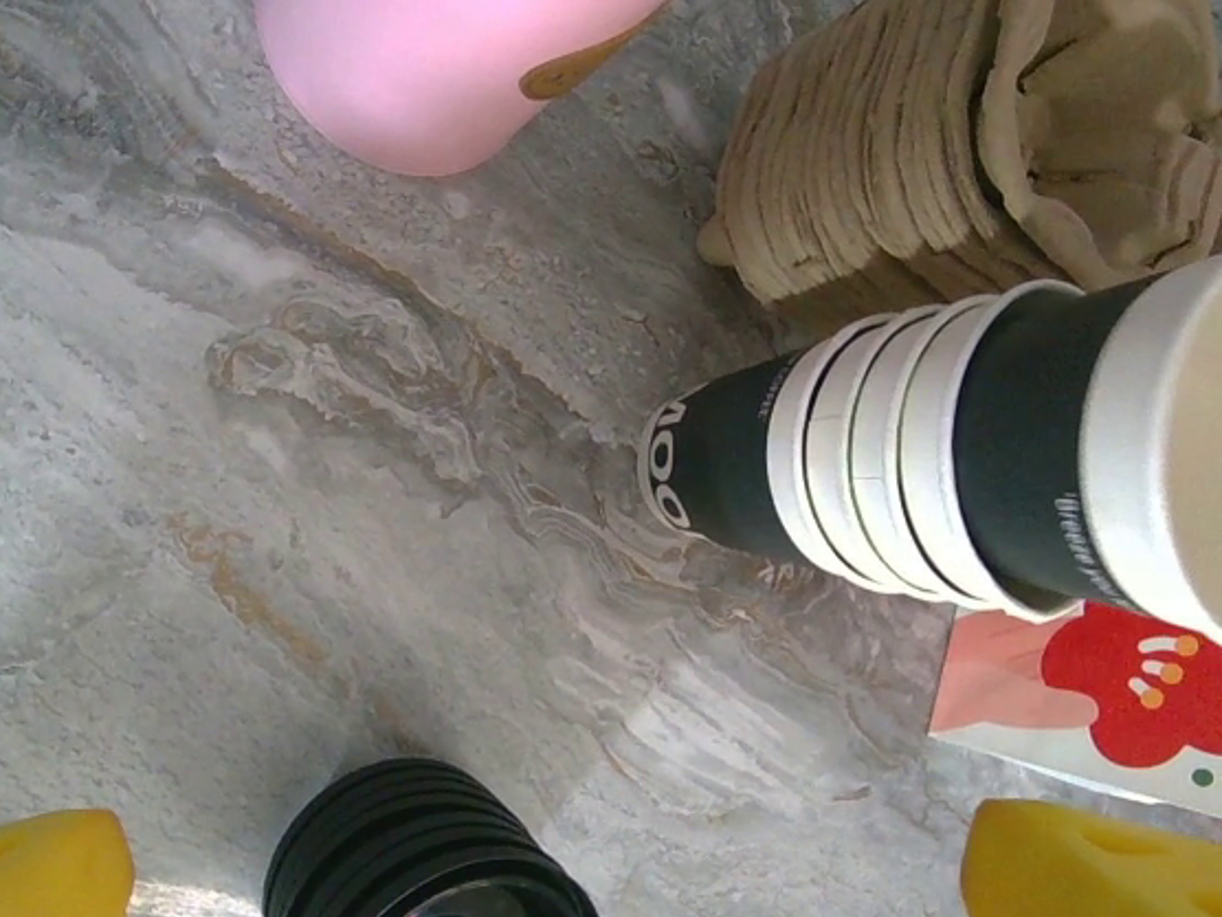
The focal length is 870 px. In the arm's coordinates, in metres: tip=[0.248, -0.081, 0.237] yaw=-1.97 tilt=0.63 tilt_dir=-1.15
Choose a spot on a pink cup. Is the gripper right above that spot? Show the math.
Pink cup: pixel (418, 86)
Going straight down, the gripper lands at: (250, 635)
Gap right in the picture: about 0.039 m
Gap up in the picture: about 0.166 m
Picture right, in the arm's axes = (cos(yaw), sin(yaw)) = (cos(-1.97), sin(-1.97)) = (-0.389, -0.921)
Picture up, in the arm's axes = (-sin(yaw), cos(yaw)) = (0.921, -0.389)
Move = gap right * picture right + gap up * picture up = 0.039 * (-0.389, -0.921) + 0.166 * (0.921, -0.389) = (0.138, -0.100) m
Goal = tip + move = (0.248, -0.081) + (0.138, -0.100) = (0.386, -0.181) m
Distance to move = sqrt(0.138^2 + (-0.100)^2) = 0.170 m
Lined up (within 0.02 m)? 0.170 >= 0.02, so no
